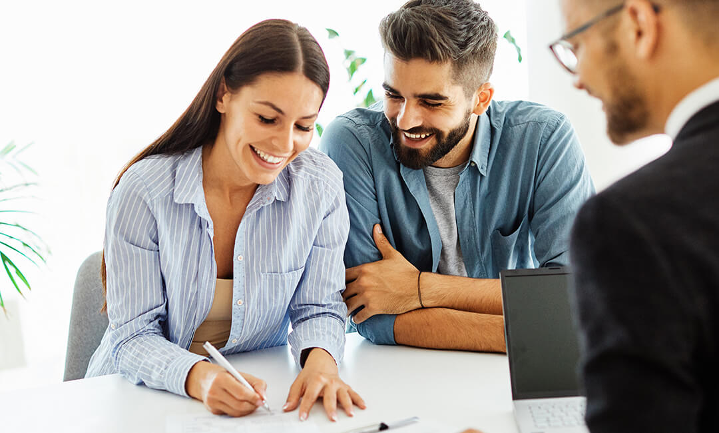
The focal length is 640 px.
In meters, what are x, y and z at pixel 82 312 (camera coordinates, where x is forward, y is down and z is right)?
(1.74, 0.26, -0.76)

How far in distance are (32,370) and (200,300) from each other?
6.13 feet

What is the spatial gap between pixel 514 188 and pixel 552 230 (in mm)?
157

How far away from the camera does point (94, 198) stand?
285 cm

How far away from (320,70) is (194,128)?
0.32 meters

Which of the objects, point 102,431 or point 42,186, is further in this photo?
point 42,186

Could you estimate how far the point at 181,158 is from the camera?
145cm

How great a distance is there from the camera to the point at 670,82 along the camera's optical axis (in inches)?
24.9

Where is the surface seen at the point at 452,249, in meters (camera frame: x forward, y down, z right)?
(1.73, 0.09, 0.25)

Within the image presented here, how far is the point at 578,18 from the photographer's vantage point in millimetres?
708

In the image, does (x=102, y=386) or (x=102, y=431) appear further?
(x=102, y=386)

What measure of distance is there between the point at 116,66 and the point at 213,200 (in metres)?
1.60

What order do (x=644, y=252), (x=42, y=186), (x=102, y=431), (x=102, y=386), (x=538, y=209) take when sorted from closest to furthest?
(x=644, y=252)
(x=102, y=431)
(x=102, y=386)
(x=538, y=209)
(x=42, y=186)

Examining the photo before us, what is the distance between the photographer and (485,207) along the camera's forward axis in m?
1.73

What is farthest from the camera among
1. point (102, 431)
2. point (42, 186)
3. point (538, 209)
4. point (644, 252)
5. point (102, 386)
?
point (42, 186)

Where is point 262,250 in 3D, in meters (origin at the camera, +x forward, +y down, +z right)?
(1.45, 0.08, -0.22)

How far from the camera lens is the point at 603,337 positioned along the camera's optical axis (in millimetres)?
545

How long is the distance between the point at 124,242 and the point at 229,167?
298mm

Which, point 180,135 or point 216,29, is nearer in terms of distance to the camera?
point 180,135

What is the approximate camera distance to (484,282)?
1545mm

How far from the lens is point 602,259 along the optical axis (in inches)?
21.5

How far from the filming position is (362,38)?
3.25 m

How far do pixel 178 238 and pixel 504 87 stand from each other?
2502 millimetres
